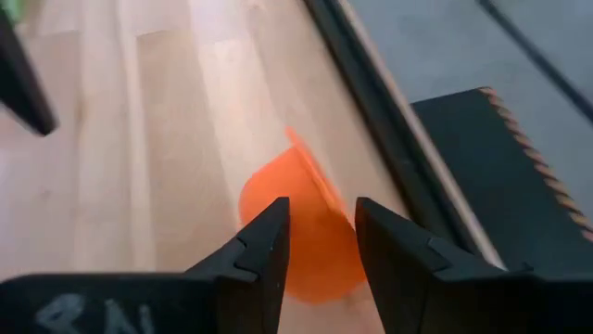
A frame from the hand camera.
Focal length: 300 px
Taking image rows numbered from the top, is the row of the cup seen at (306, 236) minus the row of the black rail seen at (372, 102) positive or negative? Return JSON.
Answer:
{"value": "positive"}
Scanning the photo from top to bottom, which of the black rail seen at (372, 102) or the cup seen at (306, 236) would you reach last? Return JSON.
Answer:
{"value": "the cup"}
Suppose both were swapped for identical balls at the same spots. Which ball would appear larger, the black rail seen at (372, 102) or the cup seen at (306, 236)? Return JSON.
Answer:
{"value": "the cup"}
